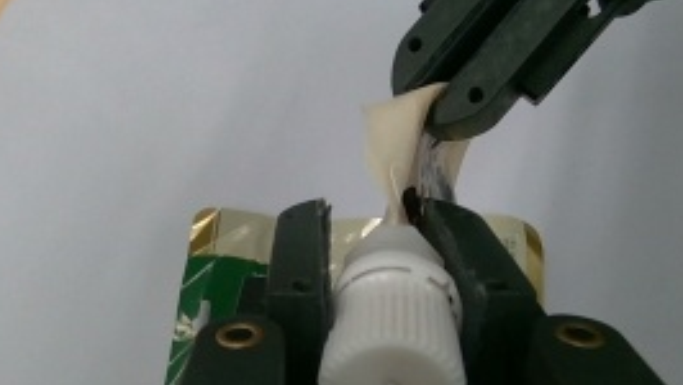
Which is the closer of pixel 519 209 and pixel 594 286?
pixel 594 286

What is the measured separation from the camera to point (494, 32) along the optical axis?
113mm

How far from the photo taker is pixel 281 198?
0.307m

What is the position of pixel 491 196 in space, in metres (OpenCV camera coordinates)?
(0.078, 0.002, 0.296)

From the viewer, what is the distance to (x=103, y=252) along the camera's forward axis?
0.304 meters

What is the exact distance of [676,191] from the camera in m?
0.288

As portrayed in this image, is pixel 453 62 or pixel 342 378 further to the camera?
pixel 453 62

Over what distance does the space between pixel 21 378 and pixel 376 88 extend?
0.825 feet

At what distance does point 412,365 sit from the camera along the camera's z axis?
70mm

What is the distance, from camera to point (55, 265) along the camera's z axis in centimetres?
30.3

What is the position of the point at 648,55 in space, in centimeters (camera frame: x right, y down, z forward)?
(17.3, -7.7, 32.5)

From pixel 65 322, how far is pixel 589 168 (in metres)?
0.290

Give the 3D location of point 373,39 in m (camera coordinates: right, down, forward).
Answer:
(0.019, -0.094, 0.349)

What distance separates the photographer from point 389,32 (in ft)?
1.150

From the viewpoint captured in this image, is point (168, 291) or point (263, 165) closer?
point (168, 291)

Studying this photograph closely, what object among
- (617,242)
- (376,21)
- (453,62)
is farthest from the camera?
(376,21)

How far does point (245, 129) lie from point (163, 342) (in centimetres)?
13.0

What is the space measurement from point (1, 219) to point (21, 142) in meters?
0.053

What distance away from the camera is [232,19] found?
0.368m

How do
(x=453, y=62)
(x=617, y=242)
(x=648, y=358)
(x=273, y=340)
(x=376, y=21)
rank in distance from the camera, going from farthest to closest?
(x=376, y=21)
(x=617, y=242)
(x=648, y=358)
(x=453, y=62)
(x=273, y=340)

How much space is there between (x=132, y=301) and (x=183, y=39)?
17.6 centimetres

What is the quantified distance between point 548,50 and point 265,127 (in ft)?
0.763

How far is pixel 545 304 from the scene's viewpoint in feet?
0.882
